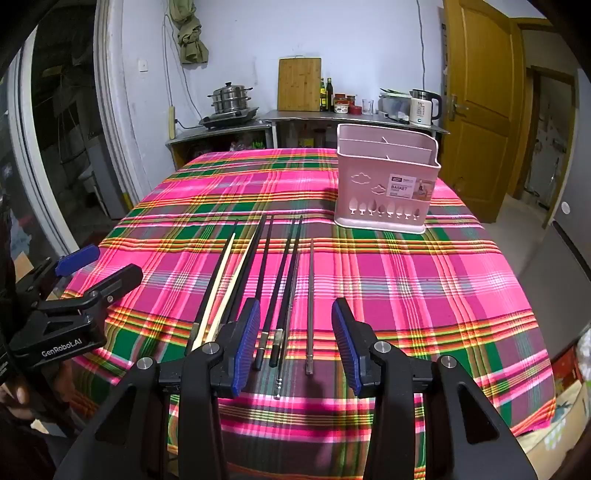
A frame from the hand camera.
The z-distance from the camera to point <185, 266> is 0.3 m.
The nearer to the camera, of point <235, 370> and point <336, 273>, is point <235, 370>.
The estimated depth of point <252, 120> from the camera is 1.3 m.
